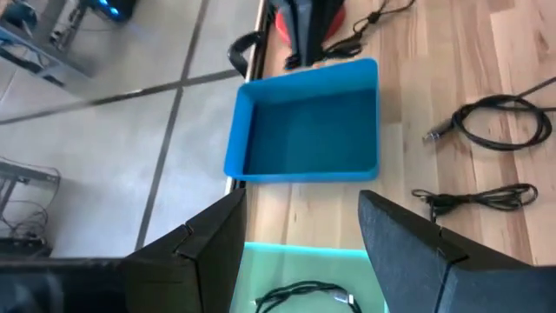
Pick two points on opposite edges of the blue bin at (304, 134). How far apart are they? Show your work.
Real span ≈ 25.8 cm
Edges: (233, 121), (379, 119)
Apparent span = sqrt((379 - 233)^2 + (121 - 119)^2) = 146 px
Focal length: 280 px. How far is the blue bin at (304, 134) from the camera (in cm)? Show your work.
Distance = focal length * real span / apparent span = 280 * 25.8 / 146 = 49.5 cm
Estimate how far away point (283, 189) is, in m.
0.49
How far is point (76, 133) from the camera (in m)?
2.85
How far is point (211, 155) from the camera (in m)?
1.86
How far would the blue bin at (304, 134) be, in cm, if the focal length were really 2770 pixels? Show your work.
Distance = focal length * real span / apparent span = 2770 * 25.8 / 146 = 489.5 cm
